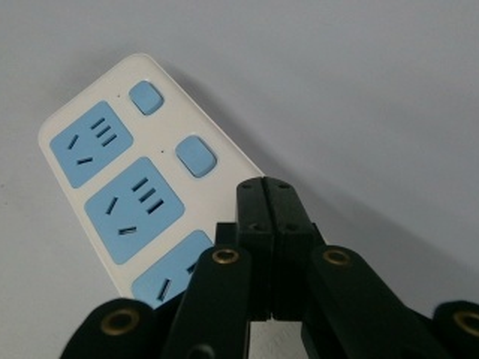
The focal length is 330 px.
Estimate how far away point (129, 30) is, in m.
0.215
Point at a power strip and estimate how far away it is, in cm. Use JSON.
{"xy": [129, 186], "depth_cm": 13.4}
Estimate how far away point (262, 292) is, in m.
0.078
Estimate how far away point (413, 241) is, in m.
0.129
